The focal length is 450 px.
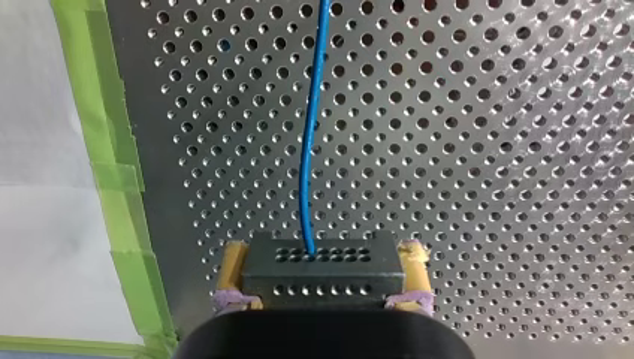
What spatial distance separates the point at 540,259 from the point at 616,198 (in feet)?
0.244

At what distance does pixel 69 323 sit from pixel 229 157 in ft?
0.937

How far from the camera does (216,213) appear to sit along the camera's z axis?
15.13 inches

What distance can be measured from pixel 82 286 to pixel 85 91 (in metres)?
0.208

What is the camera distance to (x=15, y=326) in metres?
0.495

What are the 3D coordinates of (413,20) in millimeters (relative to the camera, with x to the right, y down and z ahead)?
(62, -113, 298)

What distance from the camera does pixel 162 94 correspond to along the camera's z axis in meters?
0.337

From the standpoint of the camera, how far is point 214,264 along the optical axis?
41.3 cm

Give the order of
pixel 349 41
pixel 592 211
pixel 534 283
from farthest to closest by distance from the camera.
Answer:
pixel 534 283 → pixel 592 211 → pixel 349 41

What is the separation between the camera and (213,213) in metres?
0.385

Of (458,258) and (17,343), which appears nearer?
(458,258)

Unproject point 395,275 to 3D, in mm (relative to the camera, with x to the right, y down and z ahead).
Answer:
(18, 20, 108)

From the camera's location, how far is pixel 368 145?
34.6 cm

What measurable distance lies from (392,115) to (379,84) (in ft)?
0.081

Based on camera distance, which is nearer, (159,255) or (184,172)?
(184,172)

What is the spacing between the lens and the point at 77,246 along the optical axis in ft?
1.389

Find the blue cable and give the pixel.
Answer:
[310, 135]

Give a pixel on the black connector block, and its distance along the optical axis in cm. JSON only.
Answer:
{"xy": [322, 278], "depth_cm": 10.8}

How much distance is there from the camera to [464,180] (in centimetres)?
34.6
